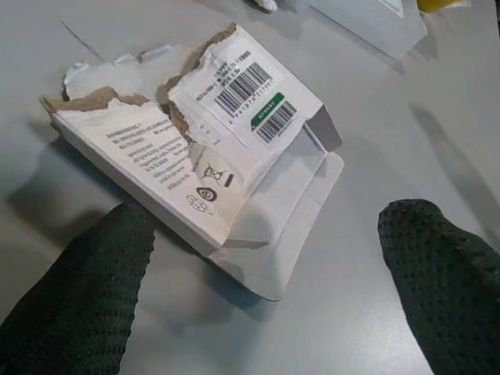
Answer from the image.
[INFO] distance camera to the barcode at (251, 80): 0.167 m
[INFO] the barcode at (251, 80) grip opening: 0.011 m
